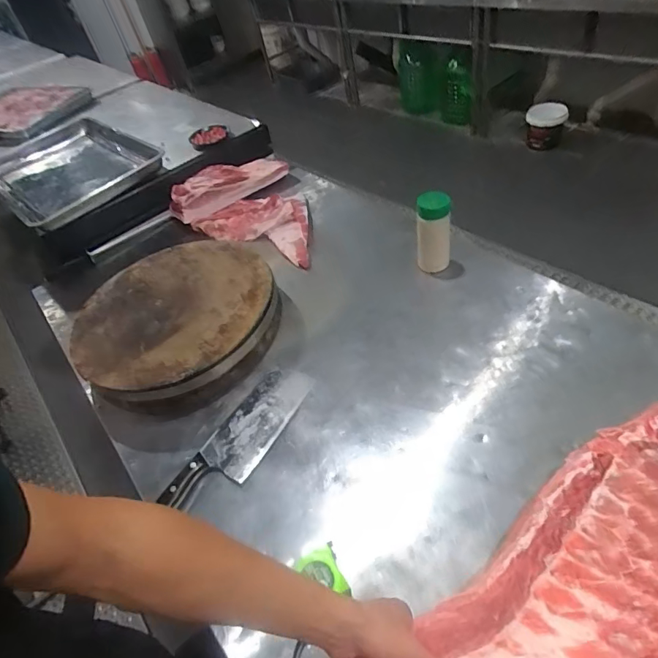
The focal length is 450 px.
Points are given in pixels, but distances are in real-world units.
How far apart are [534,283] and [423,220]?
9.50 inches

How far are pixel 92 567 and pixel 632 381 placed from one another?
72.6 centimetres

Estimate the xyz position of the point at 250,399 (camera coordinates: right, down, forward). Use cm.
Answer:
(-13.6, 12.2, 78.1)

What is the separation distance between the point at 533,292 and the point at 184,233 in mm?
901

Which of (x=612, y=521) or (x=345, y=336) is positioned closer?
(x=612, y=521)

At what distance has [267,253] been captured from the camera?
1.05 metres

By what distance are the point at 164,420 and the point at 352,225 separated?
584mm

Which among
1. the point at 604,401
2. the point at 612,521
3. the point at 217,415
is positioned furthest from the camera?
the point at 217,415

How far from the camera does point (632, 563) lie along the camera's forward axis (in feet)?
1.61

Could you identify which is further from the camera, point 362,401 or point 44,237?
point 44,237

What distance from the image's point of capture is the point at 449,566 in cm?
55.7

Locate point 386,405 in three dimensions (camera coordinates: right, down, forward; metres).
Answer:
(0.093, 0.124, 0.734)

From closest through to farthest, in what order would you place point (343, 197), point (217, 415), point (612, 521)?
point (612, 521) → point (217, 415) → point (343, 197)

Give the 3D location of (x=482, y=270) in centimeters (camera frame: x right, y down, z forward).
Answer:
(30.6, -11.6, 90.1)

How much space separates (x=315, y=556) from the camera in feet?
1.83

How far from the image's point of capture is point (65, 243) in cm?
118.0

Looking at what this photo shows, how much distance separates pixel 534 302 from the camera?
825 millimetres

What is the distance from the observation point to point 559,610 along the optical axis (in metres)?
0.47

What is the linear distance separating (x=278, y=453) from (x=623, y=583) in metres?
0.46

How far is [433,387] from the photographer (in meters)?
0.75

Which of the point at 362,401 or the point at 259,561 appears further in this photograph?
the point at 362,401

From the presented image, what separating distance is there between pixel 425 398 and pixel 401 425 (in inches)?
2.52

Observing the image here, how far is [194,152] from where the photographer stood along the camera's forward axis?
50.81 inches
